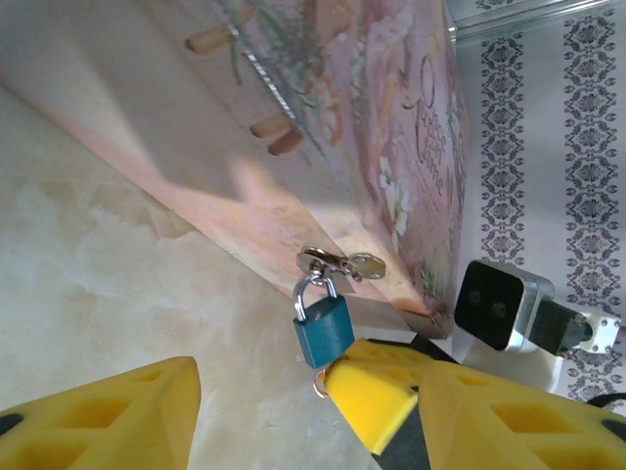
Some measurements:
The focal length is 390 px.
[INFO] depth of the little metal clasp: 15.3 cm
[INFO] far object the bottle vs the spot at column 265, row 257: no bottle visible
